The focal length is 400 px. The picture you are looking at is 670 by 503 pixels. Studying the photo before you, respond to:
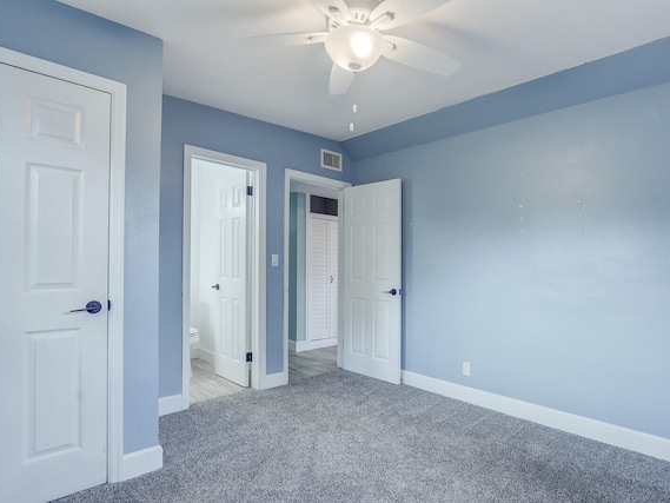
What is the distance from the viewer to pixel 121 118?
2.25m

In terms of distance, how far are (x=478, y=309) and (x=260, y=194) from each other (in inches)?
87.9

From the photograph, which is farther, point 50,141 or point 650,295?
point 650,295

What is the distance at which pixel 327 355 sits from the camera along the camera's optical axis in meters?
5.20

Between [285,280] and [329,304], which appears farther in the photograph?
[329,304]

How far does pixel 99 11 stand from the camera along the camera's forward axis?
2151 mm

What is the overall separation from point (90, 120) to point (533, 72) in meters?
2.79

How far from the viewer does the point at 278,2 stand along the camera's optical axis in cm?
202

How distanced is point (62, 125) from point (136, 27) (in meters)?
0.71

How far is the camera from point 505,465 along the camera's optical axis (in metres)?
2.34

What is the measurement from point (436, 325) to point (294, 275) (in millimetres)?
2445

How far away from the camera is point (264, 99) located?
129 inches

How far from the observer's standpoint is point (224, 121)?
355cm

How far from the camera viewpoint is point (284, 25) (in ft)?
7.29

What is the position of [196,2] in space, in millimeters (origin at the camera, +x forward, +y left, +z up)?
(2061, 711, 1275)

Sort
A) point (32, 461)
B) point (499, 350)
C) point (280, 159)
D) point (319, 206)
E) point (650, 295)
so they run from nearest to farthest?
1. point (32, 461)
2. point (650, 295)
3. point (499, 350)
4. point (280, 159)
5. point (319, 206)

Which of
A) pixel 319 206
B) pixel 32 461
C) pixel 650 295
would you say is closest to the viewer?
pixel 32 461

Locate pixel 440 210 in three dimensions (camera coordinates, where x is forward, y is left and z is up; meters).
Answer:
(3.71, -1.01, 0.39)

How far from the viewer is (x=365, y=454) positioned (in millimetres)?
2490

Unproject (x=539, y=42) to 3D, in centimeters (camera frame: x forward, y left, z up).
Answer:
(232, -123, 125)

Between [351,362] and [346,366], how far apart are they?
96 mm

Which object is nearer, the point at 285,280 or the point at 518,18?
the point at 518,18

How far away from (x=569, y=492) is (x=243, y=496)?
173cm
